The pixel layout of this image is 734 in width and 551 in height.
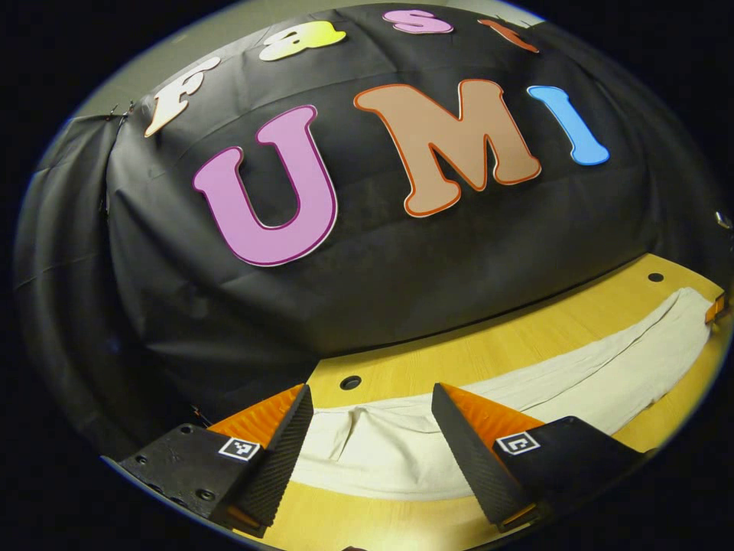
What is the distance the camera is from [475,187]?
39.6 cm

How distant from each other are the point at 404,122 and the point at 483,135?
0.159 metres

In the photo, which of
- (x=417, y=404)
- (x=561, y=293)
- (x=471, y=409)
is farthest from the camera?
(x=561, y=293)

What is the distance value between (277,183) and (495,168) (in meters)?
0.417

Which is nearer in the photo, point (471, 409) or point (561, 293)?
point (471, 409)

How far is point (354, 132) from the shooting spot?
352 millimetres

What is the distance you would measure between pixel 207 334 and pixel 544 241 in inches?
32.42

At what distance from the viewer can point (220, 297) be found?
495 mm

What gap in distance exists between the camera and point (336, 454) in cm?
26.6

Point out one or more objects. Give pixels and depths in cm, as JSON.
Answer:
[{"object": "yellow wooden table", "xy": [495, 337], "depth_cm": 45.0}]

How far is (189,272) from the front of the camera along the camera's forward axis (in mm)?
468

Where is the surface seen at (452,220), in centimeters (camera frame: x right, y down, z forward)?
(15.6, -11.4, 41.9)

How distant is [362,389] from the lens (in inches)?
18.19

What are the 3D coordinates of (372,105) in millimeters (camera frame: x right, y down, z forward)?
(8, -338, 332)

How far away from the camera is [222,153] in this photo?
384mm

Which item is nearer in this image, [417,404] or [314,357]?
[417,404]

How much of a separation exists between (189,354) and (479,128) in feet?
2.931

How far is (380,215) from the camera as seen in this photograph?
1.366 ft
